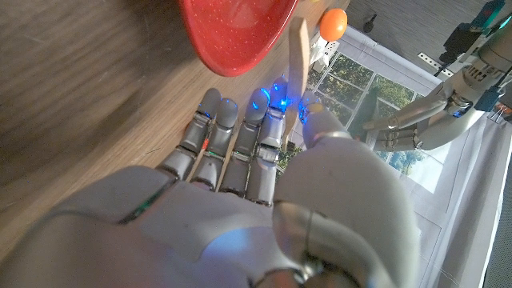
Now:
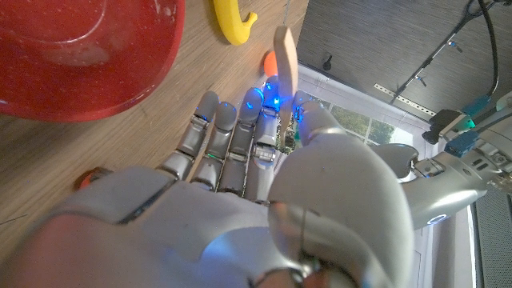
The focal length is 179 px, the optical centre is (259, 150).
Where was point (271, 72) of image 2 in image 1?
[328, 32]
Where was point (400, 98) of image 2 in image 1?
[446, 71]
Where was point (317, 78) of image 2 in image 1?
[363, 41]
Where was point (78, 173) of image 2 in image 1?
[189, 119]
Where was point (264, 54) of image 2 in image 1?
[323, 13]
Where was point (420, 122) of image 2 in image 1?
hidden
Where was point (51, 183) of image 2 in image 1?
[175, 125]
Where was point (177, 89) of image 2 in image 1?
hidden
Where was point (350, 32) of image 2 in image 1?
out of view
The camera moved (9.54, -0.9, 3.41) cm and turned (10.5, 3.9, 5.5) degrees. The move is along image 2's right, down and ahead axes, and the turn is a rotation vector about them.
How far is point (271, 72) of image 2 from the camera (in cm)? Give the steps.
Same point in image 1: (328, 32)
Lens distortion: small, but non-square pixels can throw off triangulation
Estimated depth: about 53.5 cm
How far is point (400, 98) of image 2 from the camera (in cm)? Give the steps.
Same point in image 1: (446, 71)
Lens distortion: small, but non-square pixels can throw off triangulation
Estimated depth: about 182.3 cm
